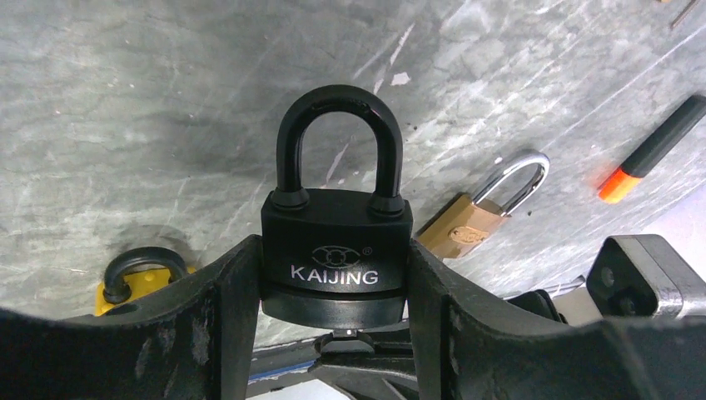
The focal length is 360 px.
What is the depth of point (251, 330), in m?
0.117
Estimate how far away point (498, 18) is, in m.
0.150
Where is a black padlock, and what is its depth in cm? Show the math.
Position in the image: (335, 220)
Opposite edges: (335, 328), (338, 85)
Size in pixels = sqrt((338 - 335)^2 + (328 - 85)^2) = 243 px
Actual size: about 8.3 cm
Depth = focal length * actual size / size in pixels = 360 * 8.3 / 243 = 12.3 cm
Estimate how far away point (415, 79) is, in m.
0.156
